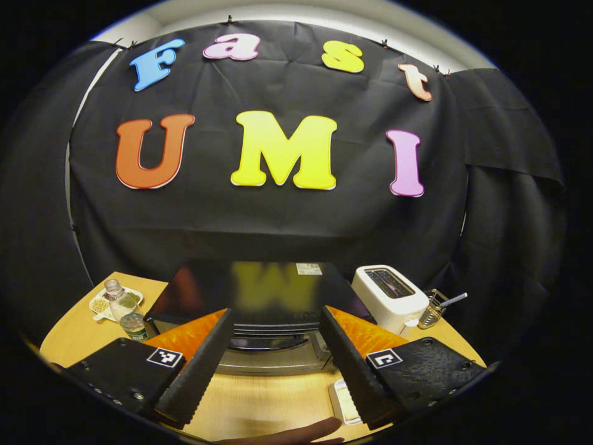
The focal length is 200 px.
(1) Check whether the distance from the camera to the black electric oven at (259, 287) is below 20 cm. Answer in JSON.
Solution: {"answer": false}
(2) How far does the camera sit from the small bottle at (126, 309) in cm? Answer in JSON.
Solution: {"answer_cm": 19.4}
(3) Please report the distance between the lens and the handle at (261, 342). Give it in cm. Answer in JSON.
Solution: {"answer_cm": 19.1}
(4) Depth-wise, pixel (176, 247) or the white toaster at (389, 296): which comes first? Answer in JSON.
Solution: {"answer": "white toaster at (389, 296)"}
